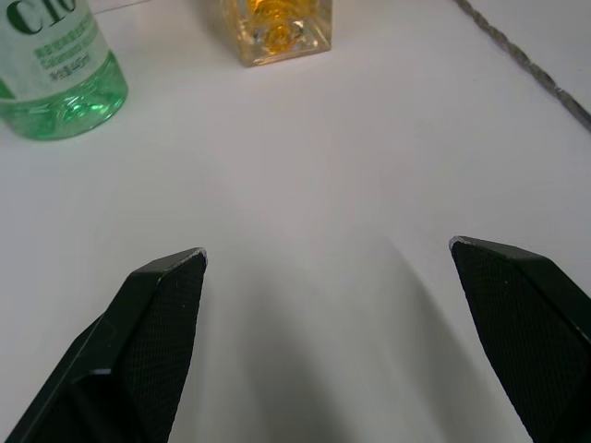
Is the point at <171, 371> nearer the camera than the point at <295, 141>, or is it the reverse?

point at <171, 371>

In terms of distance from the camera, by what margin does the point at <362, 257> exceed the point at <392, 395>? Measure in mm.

28

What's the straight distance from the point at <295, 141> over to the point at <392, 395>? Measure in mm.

118

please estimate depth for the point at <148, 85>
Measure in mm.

213

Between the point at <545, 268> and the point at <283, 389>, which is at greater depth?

point at <283, 389>

